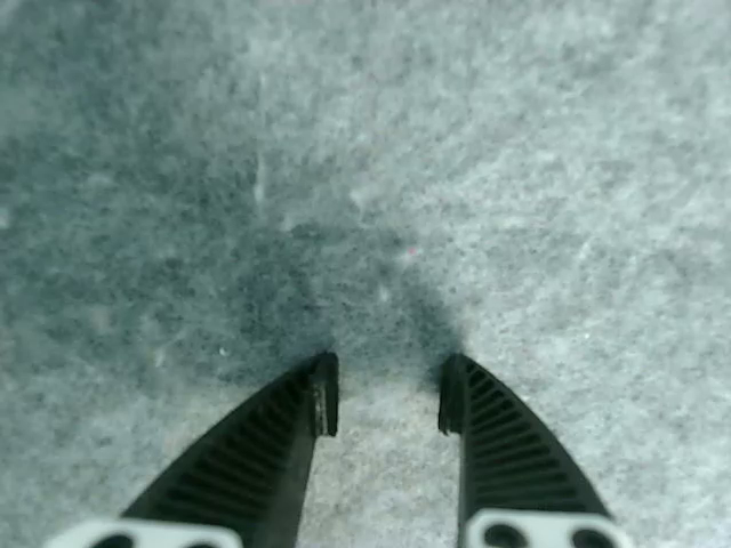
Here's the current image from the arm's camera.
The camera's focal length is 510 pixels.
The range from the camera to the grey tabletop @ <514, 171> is 0.110 metres.
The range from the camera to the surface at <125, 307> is 0.117 metres.
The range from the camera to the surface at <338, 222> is 0.113 metres.
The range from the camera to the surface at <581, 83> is 0.106 metres.
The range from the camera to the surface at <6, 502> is 0.126 metres.
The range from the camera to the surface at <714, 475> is 0.125 metres.
